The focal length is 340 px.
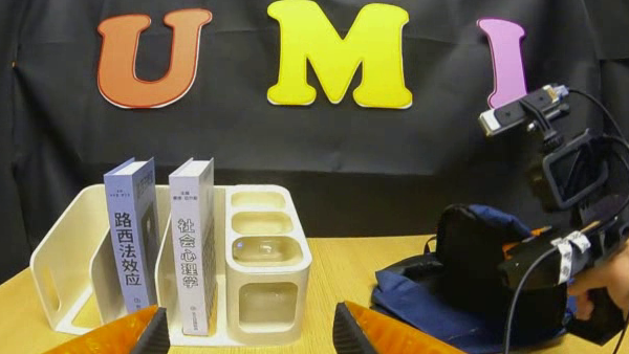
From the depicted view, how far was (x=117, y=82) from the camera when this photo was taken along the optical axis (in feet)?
2.189

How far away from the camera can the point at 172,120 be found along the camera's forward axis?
704 millimetres

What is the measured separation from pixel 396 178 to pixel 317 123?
23.7 cm

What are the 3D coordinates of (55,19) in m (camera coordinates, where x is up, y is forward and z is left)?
(0.504, 0.597, 0.680)

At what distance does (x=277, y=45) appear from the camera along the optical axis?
709 mm

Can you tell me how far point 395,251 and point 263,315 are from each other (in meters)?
0.438

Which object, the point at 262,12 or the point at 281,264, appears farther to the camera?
the point at 262,12

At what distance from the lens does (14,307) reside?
300mm

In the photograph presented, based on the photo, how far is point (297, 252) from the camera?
1.251ft

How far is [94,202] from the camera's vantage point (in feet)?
1.503

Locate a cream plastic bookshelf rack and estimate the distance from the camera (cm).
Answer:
(266, 269), 32.7 cm

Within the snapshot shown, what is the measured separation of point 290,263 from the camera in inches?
14.13

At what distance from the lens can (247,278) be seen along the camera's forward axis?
32.1 centimetres

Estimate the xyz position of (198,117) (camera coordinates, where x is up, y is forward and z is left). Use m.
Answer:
(0.155, 0.712, 0.261)

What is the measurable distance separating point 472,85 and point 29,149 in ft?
3.798

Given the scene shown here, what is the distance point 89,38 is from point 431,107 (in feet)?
2.890

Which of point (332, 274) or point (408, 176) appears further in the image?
point (408, 176)

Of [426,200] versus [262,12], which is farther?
[426,200]
